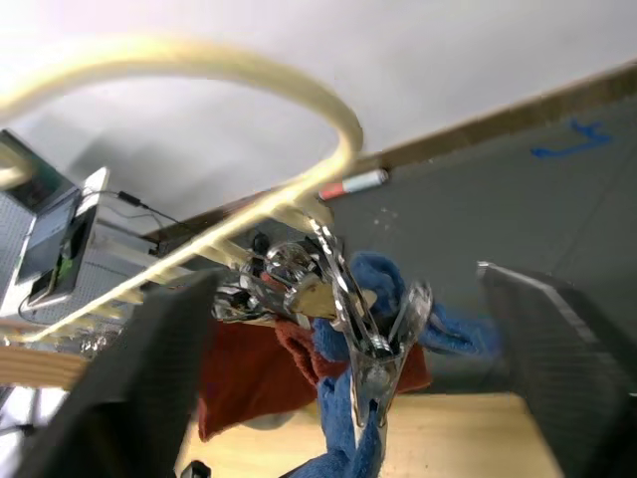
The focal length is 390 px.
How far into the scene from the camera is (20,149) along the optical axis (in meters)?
1.112

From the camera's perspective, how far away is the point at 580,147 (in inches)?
35.49

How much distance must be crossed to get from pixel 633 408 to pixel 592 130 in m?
1.064

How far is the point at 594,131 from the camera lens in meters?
0.897

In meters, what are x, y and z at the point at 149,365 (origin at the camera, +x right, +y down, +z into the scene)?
(-0.029, 0.022, 0.066)

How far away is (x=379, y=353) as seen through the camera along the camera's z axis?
0.103 metres

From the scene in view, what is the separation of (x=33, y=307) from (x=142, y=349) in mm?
1234

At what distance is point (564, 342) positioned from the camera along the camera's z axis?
0.072 meters

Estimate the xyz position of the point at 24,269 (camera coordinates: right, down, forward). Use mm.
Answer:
(-911, 105, 1189)

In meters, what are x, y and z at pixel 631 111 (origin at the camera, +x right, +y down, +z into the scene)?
(0.711, -0.282, 0.869)

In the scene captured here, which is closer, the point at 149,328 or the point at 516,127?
the point at 149,328

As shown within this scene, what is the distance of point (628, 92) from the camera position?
87.4 centimetres

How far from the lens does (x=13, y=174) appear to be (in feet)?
3.492

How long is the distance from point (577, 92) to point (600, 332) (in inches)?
41.40

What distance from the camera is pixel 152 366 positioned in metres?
0.068

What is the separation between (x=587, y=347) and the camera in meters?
0.067

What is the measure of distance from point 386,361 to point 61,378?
0.519 m

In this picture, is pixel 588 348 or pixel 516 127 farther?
pixel 516 127

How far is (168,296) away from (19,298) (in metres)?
1.352

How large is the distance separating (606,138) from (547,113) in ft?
0.466
